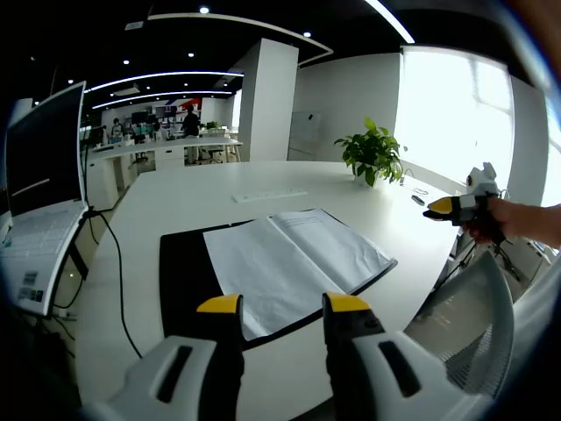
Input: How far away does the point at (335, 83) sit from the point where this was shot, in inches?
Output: 107.7 in
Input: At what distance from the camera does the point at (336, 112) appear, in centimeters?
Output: 287.1 cm
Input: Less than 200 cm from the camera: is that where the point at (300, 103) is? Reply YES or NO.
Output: NO
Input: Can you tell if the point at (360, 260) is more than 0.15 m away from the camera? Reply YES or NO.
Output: YES
